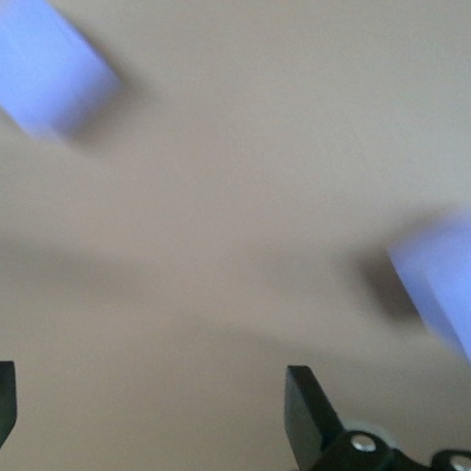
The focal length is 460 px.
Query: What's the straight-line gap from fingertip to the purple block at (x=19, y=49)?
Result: About 19.6 cm.
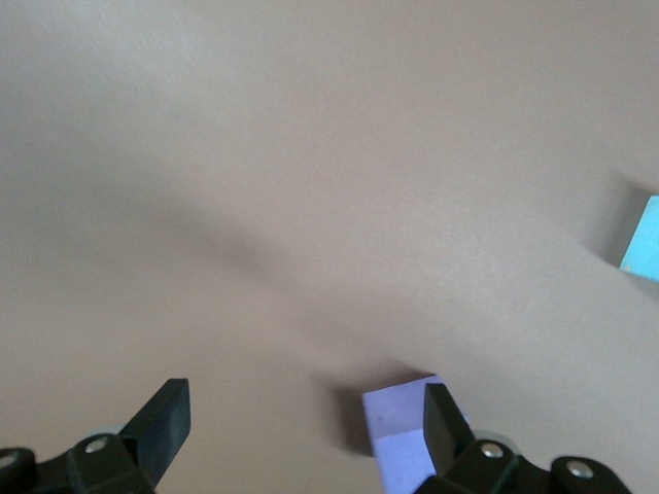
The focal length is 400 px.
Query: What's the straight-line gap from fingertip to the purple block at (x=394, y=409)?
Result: About 13.9 cm.
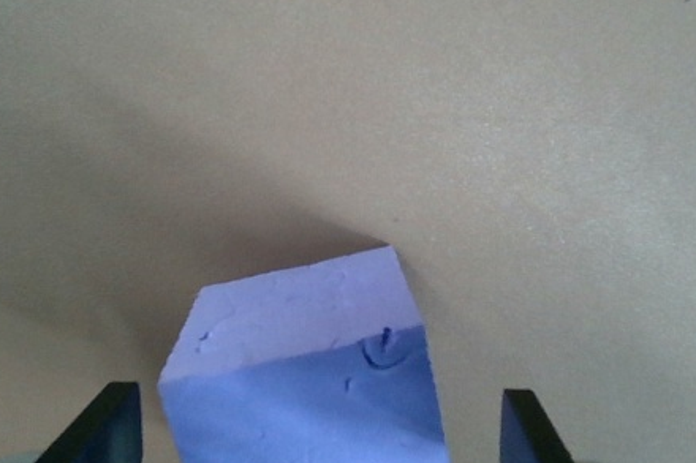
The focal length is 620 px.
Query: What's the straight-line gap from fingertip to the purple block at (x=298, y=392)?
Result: About 3.6 cm.
